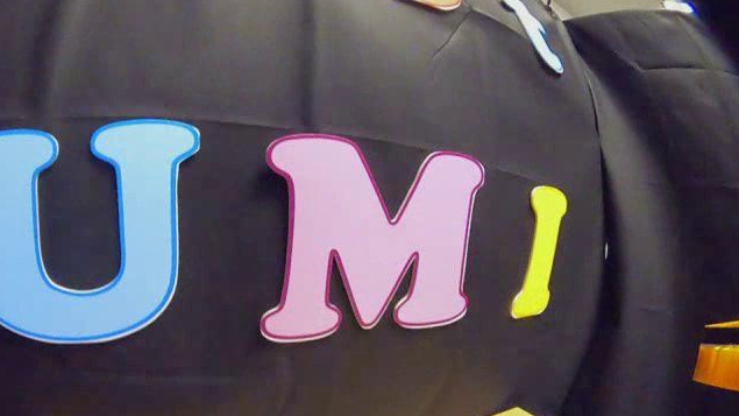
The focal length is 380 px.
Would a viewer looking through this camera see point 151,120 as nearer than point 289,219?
Yes

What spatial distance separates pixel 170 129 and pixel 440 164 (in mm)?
381

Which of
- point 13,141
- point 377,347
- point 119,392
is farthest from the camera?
point 377,347

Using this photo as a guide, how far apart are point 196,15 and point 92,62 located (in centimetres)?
14.9

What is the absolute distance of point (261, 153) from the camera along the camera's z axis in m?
0.44

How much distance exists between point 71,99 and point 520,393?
43.07 inches

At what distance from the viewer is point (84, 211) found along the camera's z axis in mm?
338

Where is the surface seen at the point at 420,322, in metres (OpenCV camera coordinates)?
(0.092, 0.203, 0.583)

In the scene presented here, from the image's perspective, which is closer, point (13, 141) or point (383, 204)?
point (13, 141)

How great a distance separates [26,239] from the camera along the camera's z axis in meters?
0.29

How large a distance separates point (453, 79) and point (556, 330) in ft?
2.20

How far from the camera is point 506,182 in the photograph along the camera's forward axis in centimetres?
65.0

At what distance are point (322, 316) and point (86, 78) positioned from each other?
1.572ft

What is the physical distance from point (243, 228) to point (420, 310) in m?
0.32

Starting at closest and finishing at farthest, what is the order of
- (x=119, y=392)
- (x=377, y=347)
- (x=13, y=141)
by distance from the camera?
1. (x=13, y=141)
2. (x=119, y=392)
3. (x=377, y=347)

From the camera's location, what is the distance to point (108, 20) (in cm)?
33.8

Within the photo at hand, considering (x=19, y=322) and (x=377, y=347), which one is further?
(x=377, y=347)

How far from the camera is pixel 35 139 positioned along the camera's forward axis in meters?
0.30

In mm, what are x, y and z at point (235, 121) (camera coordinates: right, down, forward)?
(-155, -125, 426)

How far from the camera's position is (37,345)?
30.4 centimetres

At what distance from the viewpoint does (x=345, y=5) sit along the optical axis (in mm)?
494

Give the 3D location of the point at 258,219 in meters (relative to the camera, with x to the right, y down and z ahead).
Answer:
(-0.137, 0.015, 0.447)

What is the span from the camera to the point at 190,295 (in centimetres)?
41.1
